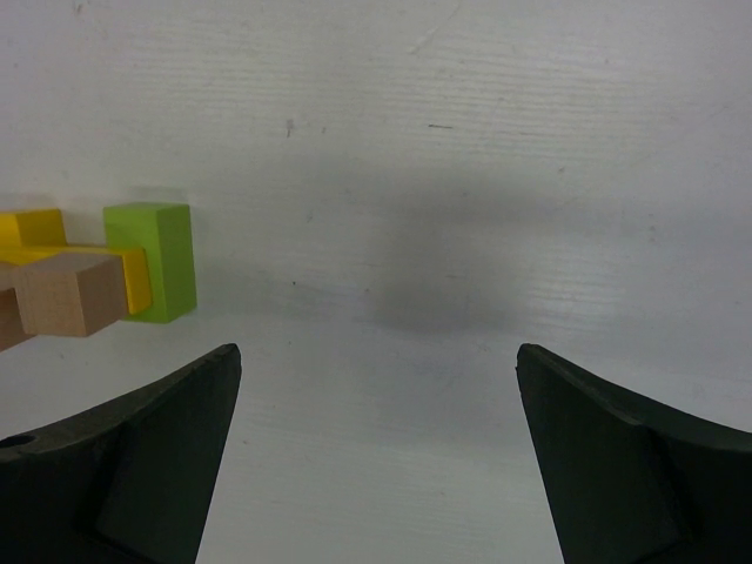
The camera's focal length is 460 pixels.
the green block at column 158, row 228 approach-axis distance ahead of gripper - 0.057 m
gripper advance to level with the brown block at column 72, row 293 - 0.019 m
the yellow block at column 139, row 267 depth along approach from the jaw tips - 0.043 m
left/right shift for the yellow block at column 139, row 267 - Left: 0.098 m
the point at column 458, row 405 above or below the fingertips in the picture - Below
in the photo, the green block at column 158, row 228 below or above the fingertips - Above
